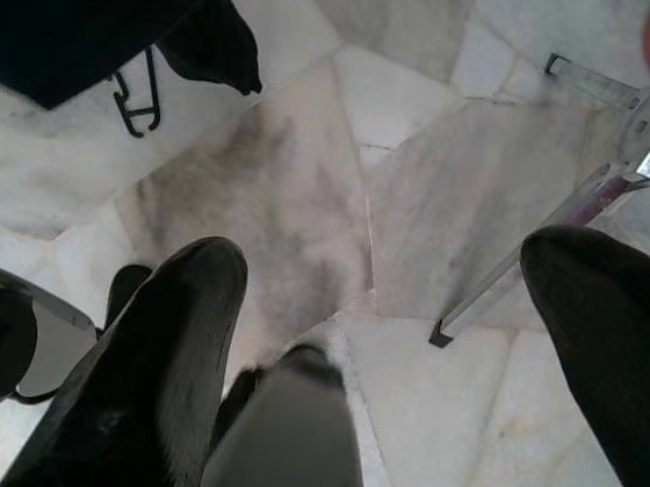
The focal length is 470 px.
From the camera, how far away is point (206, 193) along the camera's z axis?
592 mm

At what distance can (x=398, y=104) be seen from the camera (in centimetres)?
59.7

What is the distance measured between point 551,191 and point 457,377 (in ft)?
0.87

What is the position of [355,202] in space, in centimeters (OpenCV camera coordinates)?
(3.9, -5.3, 59.9)

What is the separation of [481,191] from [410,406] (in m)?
0.29

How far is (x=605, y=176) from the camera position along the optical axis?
0.36 meters

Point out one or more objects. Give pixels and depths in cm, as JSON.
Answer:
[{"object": "marble floor", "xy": [287, 187], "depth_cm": 59.6}]

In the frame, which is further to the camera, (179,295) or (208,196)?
(208,196)

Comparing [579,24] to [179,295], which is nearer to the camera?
[179,295]

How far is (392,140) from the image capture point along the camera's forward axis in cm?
59.8

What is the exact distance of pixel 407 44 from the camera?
595mm

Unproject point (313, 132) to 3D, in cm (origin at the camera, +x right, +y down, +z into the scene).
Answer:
(-1.4, -14.2, 59.5)

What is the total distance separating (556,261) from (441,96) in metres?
0.55

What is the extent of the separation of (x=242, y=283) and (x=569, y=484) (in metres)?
0.69

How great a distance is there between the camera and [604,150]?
23.57 inches

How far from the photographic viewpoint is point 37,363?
0.34m

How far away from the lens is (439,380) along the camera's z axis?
60.7cm
